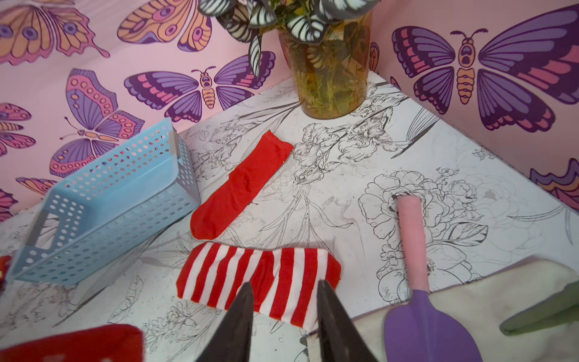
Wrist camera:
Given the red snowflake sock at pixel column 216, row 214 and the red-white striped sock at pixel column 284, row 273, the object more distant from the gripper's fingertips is the red snowflake sock.
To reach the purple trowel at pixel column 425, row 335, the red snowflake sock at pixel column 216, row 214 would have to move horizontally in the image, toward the right.
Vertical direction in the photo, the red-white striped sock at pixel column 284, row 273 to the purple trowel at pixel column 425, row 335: down.
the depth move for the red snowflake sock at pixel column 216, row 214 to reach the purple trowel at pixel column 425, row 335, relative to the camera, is closer
